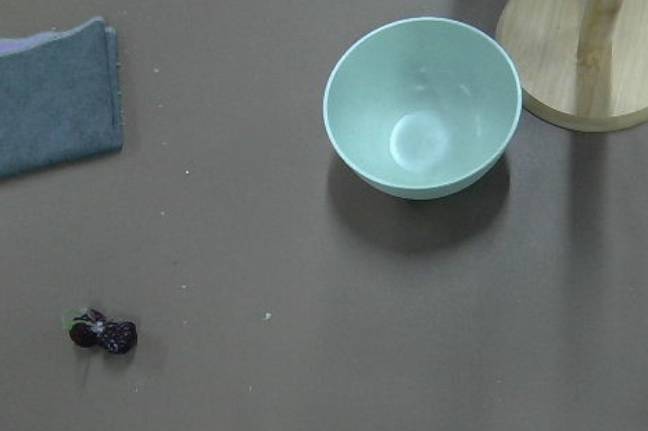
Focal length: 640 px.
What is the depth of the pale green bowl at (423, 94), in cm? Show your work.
Physical size ~ 13.0 cm
Edge pixels: (356, 171), (489, 37)
Apparent size = sqrt((489 - 356)**2 + (171 - 37)**2) = 189 px
Distance = focal length * physical size / apparent size = 640 * 13.0 / 189 = 44.0 cm
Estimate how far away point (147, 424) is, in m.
0.45
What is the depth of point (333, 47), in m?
0.52
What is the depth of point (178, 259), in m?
0.48
